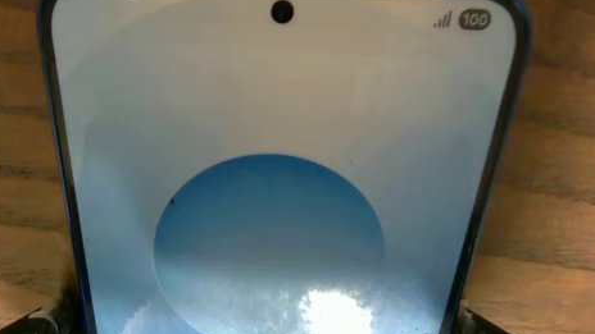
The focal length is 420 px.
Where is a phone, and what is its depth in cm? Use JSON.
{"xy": [281, 104], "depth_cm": 7.0}
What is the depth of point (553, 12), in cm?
6.9
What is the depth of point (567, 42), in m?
0.070
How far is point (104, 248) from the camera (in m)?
0.081
